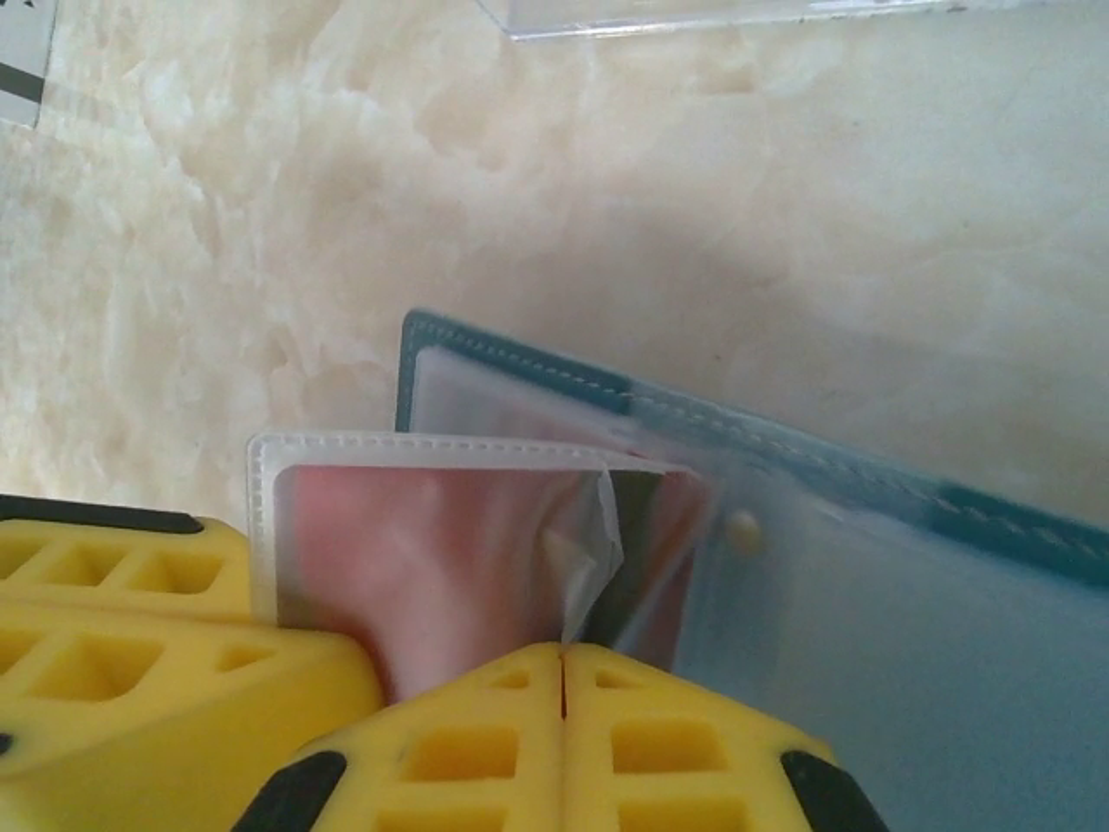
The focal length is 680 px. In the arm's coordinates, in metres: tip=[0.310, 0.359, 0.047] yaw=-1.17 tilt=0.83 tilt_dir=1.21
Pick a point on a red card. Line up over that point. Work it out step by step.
Red card: pixel (434, 536)
Spot straight below the gripper: (641, 650)
Gap right in the picture ~ -0.005 m
Gap up in the picture ~ 0.021 m
Picture right, in the arm's axes = (cos(yaw), sin(yaw)) = (cos(-1.17), sin(-1.17)) = (0.390, -0.921)
Picture up, in the arm's axes = (-sin(yaw), cos(yaw)) = (0.921, 0.390)
Move = gap right * picture right + gap up * picture up = -0.005 * (0.390, -0.921) + 0.021 * (0.921, 0.390) = (0.017, 0.013) m
Goal = tip + move = (0.310, 0.359) + (0.017, 0.013) = (0.327, 0.372) m
Distance to move = sqrt(0.017**2 + 0.013**2) = 0.021 m
Already lined up (within 0.02 m)? 0.021 >= 0.02, so no
